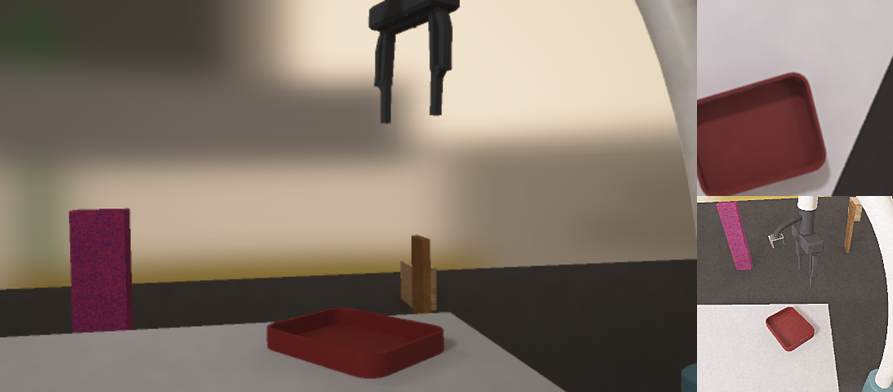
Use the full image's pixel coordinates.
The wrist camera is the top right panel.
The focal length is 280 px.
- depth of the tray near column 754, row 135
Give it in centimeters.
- ~42.6cm
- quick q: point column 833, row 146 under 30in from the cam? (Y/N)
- Y
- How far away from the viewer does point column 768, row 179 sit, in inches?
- ~16.3in
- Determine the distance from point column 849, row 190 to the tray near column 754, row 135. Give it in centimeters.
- ~85.5cm
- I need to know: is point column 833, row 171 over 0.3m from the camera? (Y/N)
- Y
